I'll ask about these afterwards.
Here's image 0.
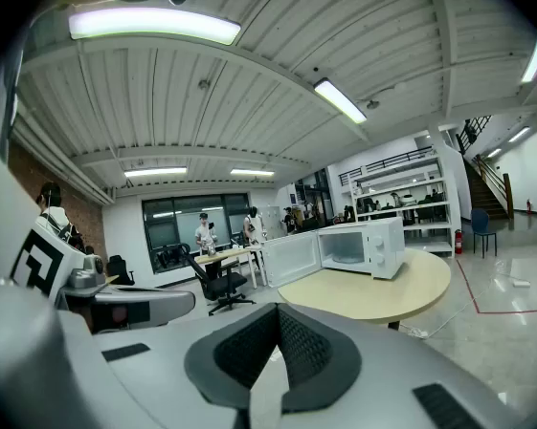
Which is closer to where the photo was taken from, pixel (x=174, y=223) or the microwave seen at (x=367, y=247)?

the microwave seen at (x=367, y=247)

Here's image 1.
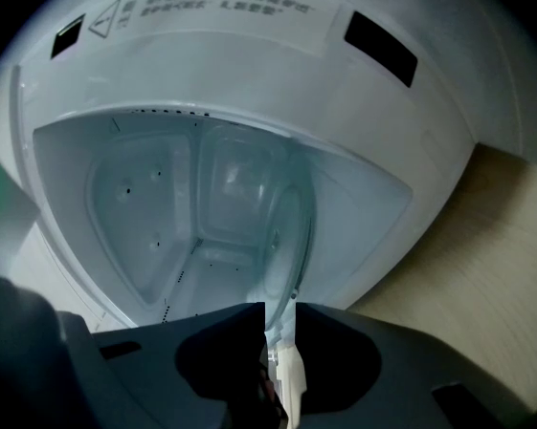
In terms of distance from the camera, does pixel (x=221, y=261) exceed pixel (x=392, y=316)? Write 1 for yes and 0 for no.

1

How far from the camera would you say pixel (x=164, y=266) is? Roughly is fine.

approximately 0.2 m

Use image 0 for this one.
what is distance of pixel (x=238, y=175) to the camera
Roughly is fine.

approximately 4.6 m

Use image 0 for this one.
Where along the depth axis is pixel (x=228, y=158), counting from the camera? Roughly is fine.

approximately 3.0 m

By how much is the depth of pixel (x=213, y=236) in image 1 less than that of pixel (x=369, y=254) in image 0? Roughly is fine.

0.2 m

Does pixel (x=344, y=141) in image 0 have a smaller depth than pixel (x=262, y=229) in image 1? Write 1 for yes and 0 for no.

0

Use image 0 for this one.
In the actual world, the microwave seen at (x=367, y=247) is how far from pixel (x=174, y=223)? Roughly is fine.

approximately 4.8 m

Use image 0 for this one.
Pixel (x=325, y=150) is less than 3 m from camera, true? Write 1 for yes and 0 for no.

0

